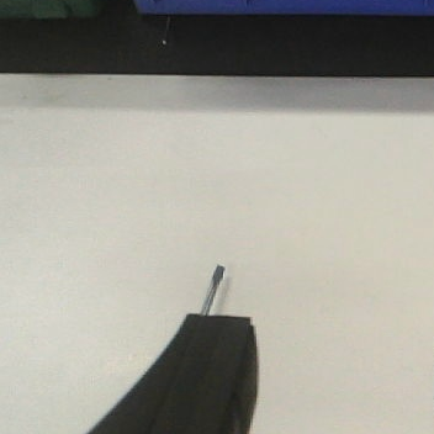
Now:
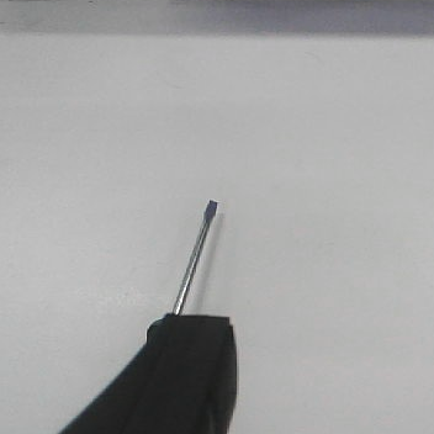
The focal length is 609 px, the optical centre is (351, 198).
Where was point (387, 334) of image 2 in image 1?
[390, 396]
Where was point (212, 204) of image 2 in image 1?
[219, 268]
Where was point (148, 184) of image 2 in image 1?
[159, 248]
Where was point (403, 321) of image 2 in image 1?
[406, 383]
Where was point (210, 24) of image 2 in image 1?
[221, 99]
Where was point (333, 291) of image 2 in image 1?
[337, 353]
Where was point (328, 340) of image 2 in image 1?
[332, 402]
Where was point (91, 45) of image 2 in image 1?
[109, 118]
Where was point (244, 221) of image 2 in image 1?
[251, 284]
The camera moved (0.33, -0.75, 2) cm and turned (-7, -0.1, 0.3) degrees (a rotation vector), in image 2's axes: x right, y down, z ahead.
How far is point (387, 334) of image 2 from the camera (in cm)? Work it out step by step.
Match in image 1: (390, 396)
Lens distortion: small
With the camera's turn undone = (390, 396) rotated by (7, 0.1, -0.3) degrees = (391, 316)
Disparity in y = 316 − 334 = -18 px
Pixels from centre = 316 − 198 = 118 px
Depth = (focal length × move down − pixels from centre × move ahead) / disparity = (609 × (-0.75) − 118 × 2) / (-18) = (-456.75 − 236) / (-18) = -692.75 / (-18) = 38.5 cm
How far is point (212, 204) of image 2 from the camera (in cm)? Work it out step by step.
Match in image 1: (219, 268)
Lens distortion: small
With the camera's turn undone = (219, 268) rotated by (7, 0.1, -0.3) degrees = (221, 194)
Disparity in y = 194 − 204 = -10 px
Pixels from centre = 194 − 198 = -4 px
Depth = (focal length × move down − pixels from centre × move ahead) / disparity = (609 × (-0.75) − (-4) × 2) / (-10) = (-456.75 − (-8)) / (-10) = -448.75 / (-10) = 44.9 cm
